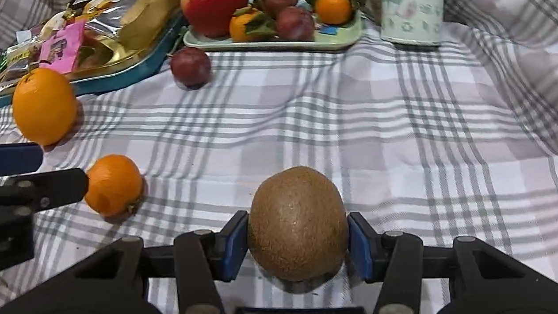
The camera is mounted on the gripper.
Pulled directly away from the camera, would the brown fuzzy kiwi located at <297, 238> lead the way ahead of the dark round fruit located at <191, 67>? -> no
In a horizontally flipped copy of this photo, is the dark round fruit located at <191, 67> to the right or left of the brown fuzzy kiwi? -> right
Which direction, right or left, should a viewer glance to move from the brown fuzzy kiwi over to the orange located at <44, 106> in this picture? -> left
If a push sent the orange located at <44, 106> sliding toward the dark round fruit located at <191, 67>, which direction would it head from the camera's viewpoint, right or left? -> right
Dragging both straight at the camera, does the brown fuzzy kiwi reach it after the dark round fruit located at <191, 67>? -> no
